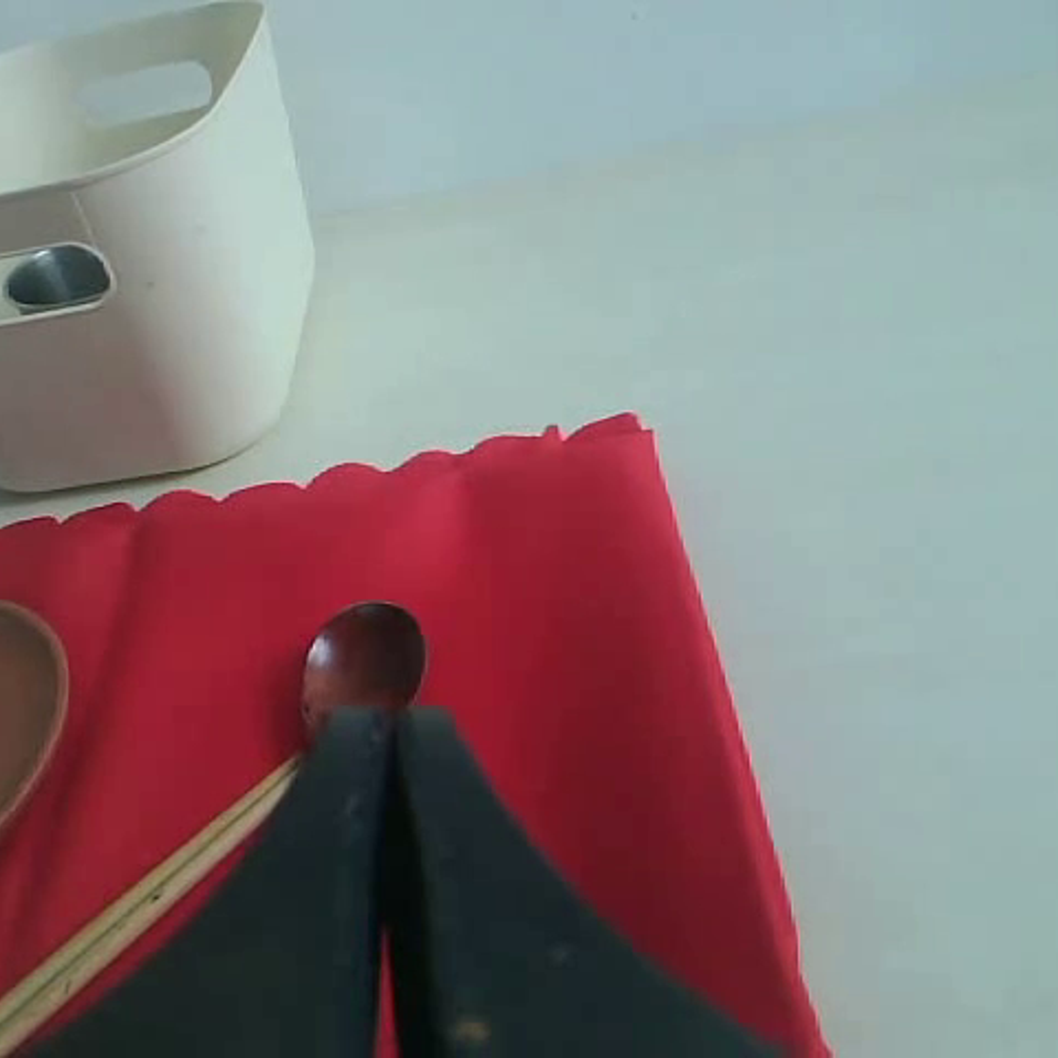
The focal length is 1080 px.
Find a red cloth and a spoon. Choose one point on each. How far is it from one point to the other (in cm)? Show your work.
Red cloth: at (534, 556), depth ≈ 38.2 cm
Spoon: at (369, 651), depth ≈ 35.8 cm
Offset across the image ≈ 6.5 cm
Depth offset = 38.2 - 35.8 = 2.4 cm
Distance = sqrt(offset across the image^2 + depth offset^2) = sqrt(6.5^2 + 2.4^2) = 6.9 cm
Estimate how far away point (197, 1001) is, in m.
0.065
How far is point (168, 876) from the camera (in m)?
0.314
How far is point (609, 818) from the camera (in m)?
0.294
